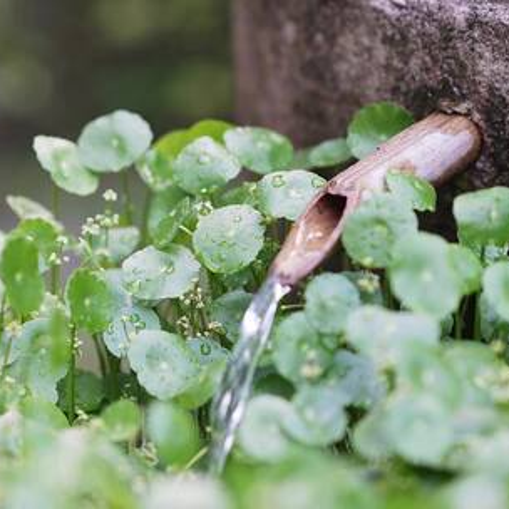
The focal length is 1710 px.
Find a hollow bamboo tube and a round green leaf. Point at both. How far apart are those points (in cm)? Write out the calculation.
Hollow bamboo tube: at (367, 178), depth ≈ 78.8 cm
Round green leaf: at (389, 334), depth ≈ 66.9 cm
Difference in the image plane ≈ 6.6 cm
Depth difference = 78.8 - 66.9 = 11.9 cm
Distance = sqrt(difference in the image plane^2 + depth difference^2) = sqrt(6.6^2 + 11.9^2) = 13.6 cm
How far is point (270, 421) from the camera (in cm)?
68.4
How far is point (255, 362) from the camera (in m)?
0.749
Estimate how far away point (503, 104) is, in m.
0.837
